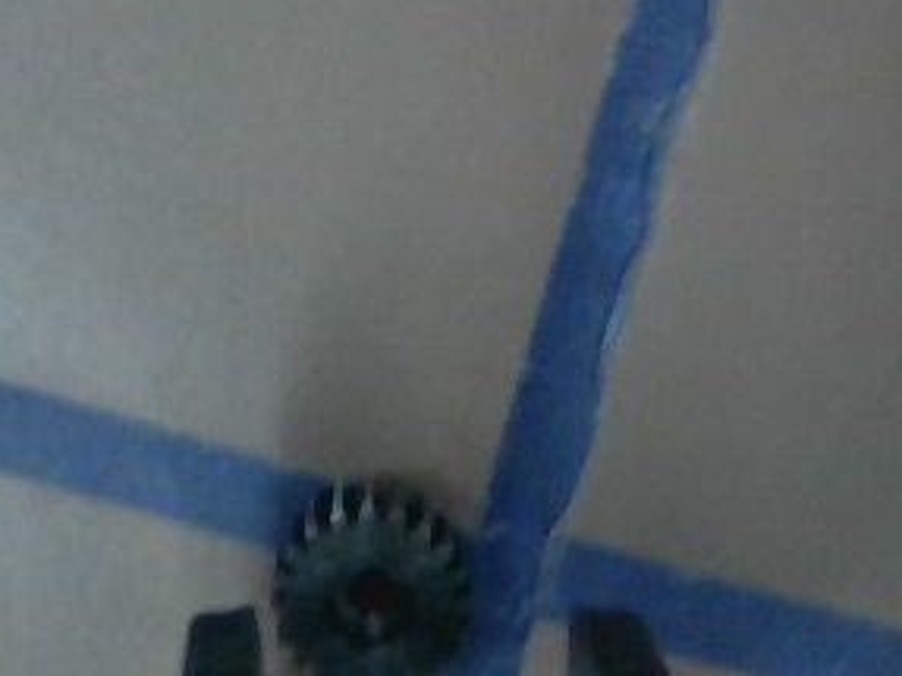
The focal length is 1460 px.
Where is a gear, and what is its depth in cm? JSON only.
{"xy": [372, 595], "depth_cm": 16.0}
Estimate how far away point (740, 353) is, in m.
0.162
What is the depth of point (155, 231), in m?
0.164
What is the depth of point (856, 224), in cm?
16.0
